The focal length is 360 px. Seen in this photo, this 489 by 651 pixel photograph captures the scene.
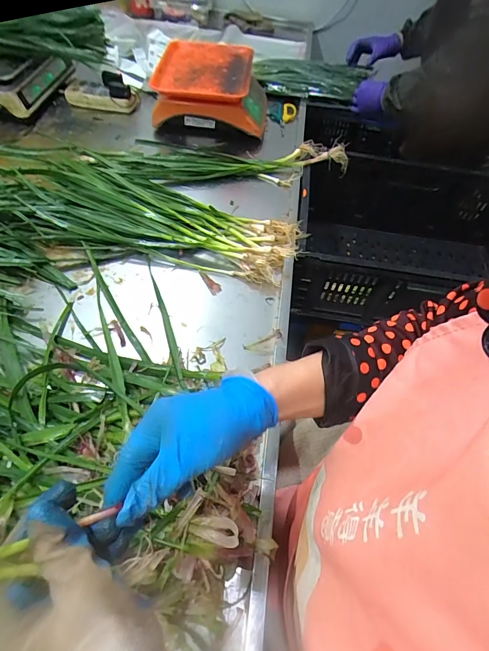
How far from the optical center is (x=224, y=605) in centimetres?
40.0

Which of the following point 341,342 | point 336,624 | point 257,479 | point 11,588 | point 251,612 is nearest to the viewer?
point 11,588

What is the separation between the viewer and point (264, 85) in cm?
99.4

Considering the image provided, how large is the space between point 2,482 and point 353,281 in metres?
0.668

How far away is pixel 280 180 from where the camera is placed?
2.767ft

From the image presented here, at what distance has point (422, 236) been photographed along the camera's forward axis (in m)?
1.060

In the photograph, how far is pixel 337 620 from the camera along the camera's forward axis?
228mm

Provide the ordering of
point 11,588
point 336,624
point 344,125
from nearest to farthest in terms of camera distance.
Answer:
1. point 11,588
2. point 336,624
3. point 344,125

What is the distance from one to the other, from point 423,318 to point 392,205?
0.765 meters

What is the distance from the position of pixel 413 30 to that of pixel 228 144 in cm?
64.5

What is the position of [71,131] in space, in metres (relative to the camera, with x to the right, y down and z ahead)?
(-0.430, -0.481, 0.886)

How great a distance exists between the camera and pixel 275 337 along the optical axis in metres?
0.590

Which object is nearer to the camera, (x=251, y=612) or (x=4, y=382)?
(x=251, y=612)

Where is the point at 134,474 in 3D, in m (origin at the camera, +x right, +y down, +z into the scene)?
(-0.082, 0.112, 0.266)

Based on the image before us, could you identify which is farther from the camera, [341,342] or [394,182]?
[394,182]

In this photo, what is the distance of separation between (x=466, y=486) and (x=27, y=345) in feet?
1.955

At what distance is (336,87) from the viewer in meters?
1.014

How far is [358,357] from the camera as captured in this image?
32.7 centimetres

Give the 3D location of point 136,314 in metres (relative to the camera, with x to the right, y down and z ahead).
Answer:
(-0.187, -0.020, 0.620)

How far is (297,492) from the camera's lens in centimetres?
53.3

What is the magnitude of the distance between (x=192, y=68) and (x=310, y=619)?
3.476 feet

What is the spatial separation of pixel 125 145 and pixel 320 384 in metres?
0.817

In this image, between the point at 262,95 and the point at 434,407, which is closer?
the point at 434,407
